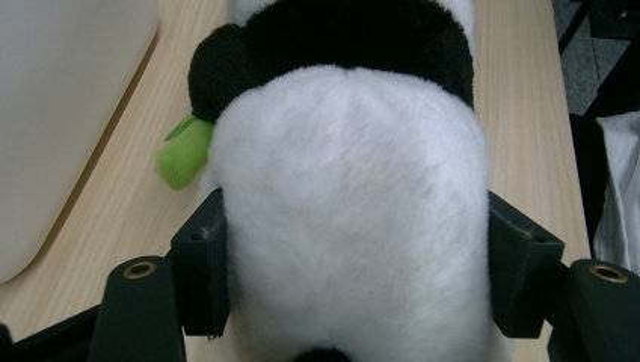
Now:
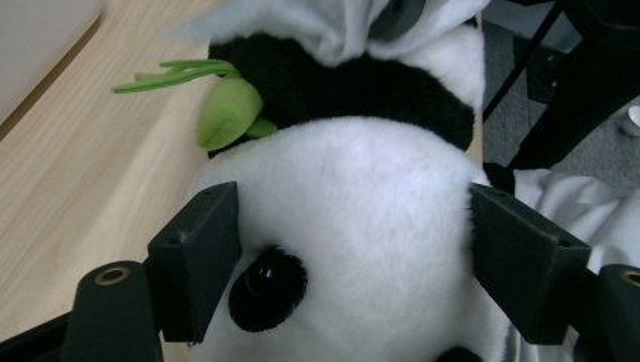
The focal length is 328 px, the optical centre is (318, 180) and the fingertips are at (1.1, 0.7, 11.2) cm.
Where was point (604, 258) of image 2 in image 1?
out of view
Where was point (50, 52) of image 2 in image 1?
[124, 73]
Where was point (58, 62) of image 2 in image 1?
[130, 81]
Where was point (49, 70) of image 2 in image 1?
[125, 89]
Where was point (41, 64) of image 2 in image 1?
[118, 85]
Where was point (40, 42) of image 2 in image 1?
[115, 66]
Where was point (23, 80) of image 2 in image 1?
[107, 103]
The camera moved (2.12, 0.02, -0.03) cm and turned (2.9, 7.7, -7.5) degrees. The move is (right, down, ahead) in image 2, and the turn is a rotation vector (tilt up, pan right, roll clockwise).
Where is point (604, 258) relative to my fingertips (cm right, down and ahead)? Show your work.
Same point in image 1: out of view, so can't triangulate
Depth by eye ≈ 24.3 cm
Right of the camera ≈ 21.4 cm
Down from the camera ≈ 5.9 cm
From the fingertips = (right, down, depth) - fingertips = (21.4, 5.9, 24.3) - (1.1, 0.7, 11.2) = (20.3, 5.2, 13.1) cm
Is that point where the fingertips would close? no
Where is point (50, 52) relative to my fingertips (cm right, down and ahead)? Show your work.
Same point in image 1: (124, 73)
Lens distortion: small
Without the rotation = (124, 73) rotated by (-2.9, -7.7, 7.5) degrees = (80, 53)
Parallax in x = 80 - 50 = 30 px
Pixels from centre = 80 - 318 = -238 px
Depth = (focal length * move right - pixels from centre * move ahead) / parallax = (328 * 2.12 - (-238) * (-0.03)) / 30 = (695.36 - 7.14) / 30 = 688.22 / 30 = 22.9 cm
Right of the camera ≈ -18.9 cm
Down from the camera ≈ -9.1 cm
From the fingertips = (right, down, depth) - fingertips = (-18.9, -9.1, 22.9) - (1.1, 0.7, 11.2) = (-20.0, -9.8, 11.7) cm
Is that point where the fingertips would close? no
